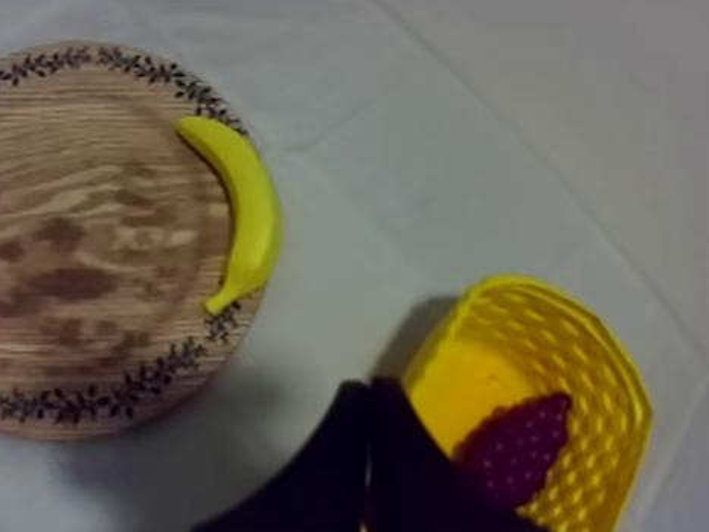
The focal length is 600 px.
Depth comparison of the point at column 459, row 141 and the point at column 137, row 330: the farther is the point at column 459, row 141.
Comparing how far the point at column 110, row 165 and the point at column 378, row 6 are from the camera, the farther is the point at column 378, row 6.
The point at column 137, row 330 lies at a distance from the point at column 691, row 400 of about 51.7 centimeters.
